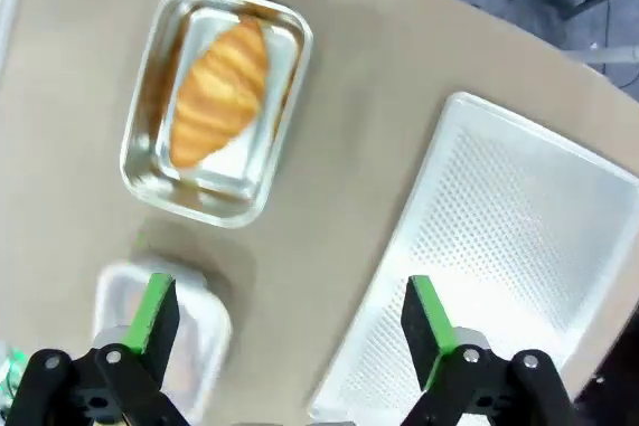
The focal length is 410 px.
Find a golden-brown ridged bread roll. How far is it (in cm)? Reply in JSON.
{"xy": [221, 93], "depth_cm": 31.8}
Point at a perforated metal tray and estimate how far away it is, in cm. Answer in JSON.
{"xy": [519, 221], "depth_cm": 37.8}
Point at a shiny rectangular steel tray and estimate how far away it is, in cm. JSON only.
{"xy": [223, 191], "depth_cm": 38.2}
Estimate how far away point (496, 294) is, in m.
0.397
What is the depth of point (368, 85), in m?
0.358
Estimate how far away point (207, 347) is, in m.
0.418
